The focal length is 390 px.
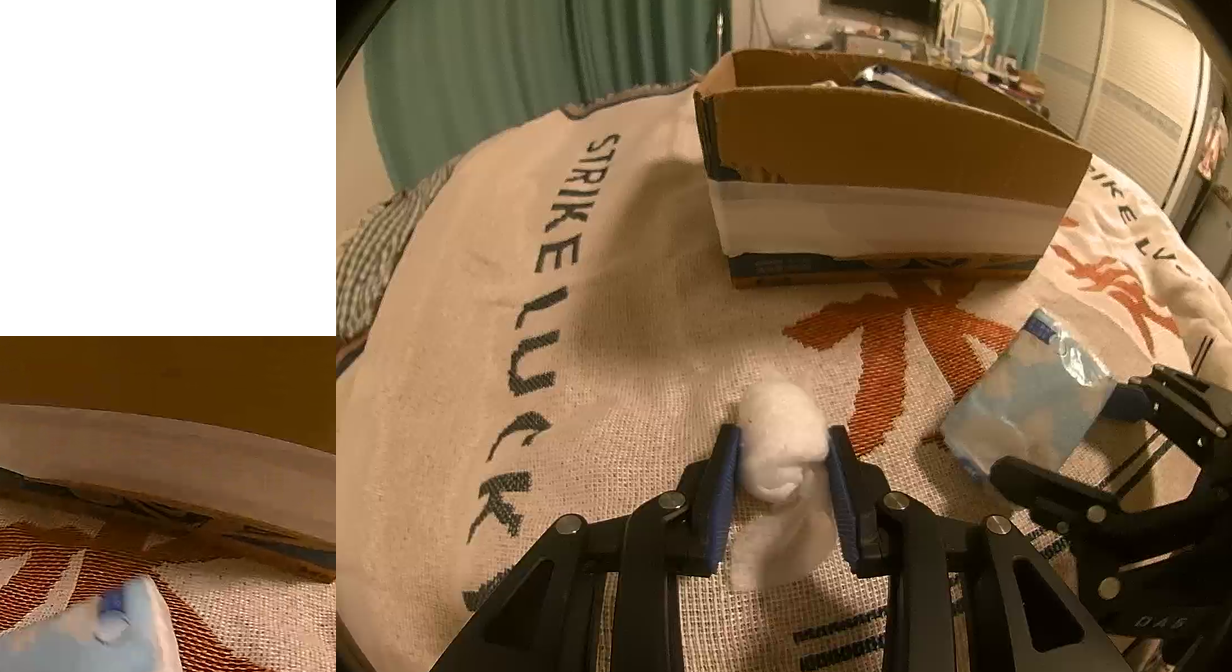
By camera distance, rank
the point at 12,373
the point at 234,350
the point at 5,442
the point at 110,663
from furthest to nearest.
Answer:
the point at 5,442 → the point at 12,373 → the point at 234,350 → the point at 110,663

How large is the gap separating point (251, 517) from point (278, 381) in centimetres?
6.1

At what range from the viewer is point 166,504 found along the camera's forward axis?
0.17 m

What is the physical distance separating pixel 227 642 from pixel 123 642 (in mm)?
56

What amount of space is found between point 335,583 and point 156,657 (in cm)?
11.5

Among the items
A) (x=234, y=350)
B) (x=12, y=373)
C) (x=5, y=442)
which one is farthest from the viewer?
(x=5, y=442)

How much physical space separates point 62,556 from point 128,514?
0.04 m

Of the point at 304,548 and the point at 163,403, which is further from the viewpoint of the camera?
the point at 304,548

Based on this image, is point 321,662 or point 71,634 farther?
point 321,662

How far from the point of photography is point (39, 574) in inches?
6.64

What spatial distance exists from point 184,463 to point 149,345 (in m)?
0.05

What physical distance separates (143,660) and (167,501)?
90mm

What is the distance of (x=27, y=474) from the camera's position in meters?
0.18

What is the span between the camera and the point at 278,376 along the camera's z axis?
0.12 meters

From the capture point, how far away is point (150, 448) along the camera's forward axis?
0.15 meters

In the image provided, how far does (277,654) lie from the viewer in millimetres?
133

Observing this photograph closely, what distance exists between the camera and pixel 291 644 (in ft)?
0.45

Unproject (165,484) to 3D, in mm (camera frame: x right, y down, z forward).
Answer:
(-1, -8, 165)

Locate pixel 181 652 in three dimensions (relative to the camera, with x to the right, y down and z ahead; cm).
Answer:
(0.6, 5.2, 13.2)

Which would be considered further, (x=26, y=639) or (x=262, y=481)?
(x=262, y=481)

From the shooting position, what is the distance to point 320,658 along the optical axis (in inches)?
5.18

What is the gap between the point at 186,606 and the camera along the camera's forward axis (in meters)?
0.15

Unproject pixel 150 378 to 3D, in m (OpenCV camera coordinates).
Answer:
(-0.004, -0.045, 0.136)
